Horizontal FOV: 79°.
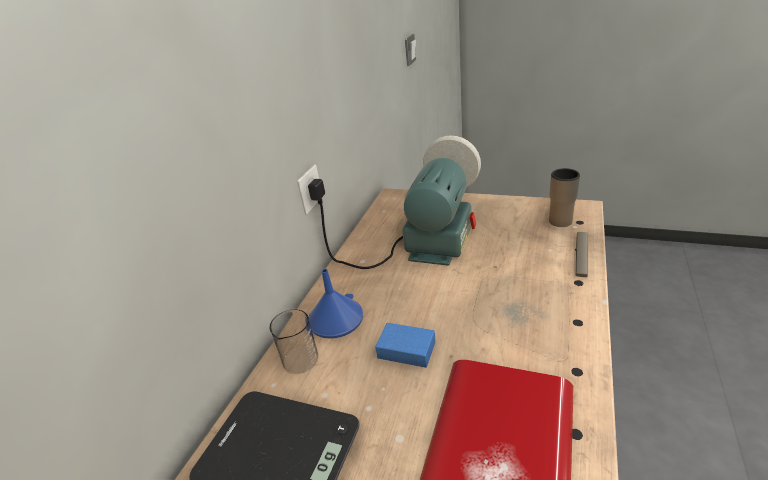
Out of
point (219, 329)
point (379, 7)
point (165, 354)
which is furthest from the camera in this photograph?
point (379, 7)

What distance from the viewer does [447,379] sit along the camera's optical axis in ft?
2.620

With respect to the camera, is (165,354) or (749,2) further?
(749,2)

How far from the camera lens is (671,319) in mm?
2004

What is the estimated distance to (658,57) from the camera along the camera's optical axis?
2.019m

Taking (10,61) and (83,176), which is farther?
(83,176)

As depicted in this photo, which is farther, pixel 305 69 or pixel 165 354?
pixel 305 69

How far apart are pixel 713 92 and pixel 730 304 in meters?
0.932

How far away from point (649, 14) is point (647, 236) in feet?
3.651

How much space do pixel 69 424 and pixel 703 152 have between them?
2.552m

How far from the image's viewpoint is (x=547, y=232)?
112.8 cm

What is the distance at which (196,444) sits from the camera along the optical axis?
29.74 inches

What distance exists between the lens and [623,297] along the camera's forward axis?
214.9cm

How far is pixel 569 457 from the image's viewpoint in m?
0.655

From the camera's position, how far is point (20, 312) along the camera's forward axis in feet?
1.585

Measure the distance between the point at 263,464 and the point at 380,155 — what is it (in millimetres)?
945

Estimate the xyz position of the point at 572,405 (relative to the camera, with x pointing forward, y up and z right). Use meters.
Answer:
(0.727, -0.260, 0.296)

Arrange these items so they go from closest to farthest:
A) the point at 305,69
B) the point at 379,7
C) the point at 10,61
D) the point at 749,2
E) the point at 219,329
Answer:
the point at 10,61
the point at 219,329
the point at 305,69
the point at 379,7
the point at 749,2

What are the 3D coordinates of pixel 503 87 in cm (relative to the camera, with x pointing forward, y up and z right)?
(230.7, 76.0, 59.6)

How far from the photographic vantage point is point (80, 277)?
541 mm

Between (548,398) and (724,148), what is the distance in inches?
80.02

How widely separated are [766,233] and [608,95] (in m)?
1.055

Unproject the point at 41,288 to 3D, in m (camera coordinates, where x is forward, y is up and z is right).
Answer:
(0.501, -0.052, -0.371)
